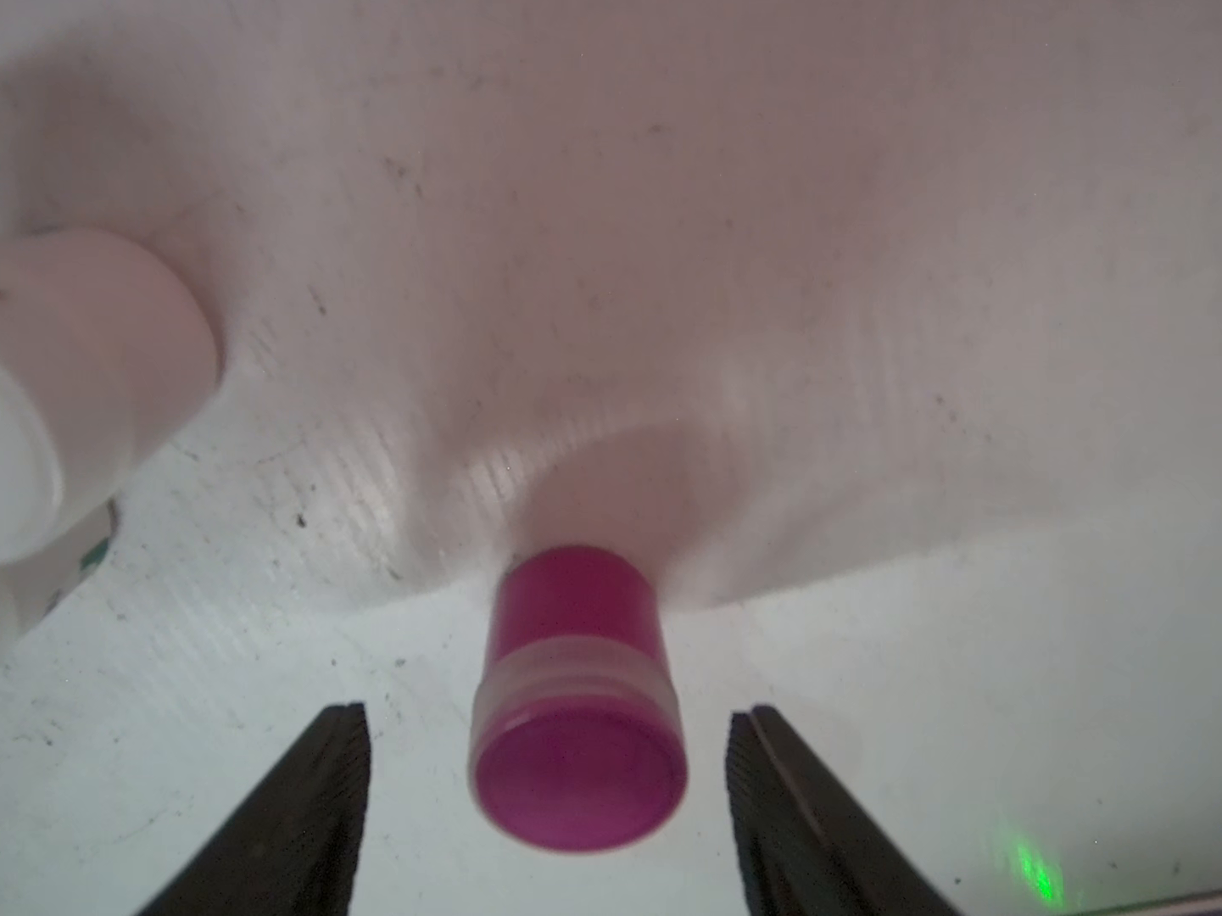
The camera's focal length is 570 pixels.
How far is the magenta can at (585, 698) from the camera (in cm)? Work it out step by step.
Real size ≈ 3.1 cm
Endpoints: (473, 715), (671, 686)
Size in pixels = √((671 - 473)² + (715 - 686)²) = 200 px
Depth = focal length × real size / size in pixels = 570 × 3.1 / 200 = 8.8 cm
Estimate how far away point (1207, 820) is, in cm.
14.2
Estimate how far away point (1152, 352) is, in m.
0.09
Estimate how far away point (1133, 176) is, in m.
0.08
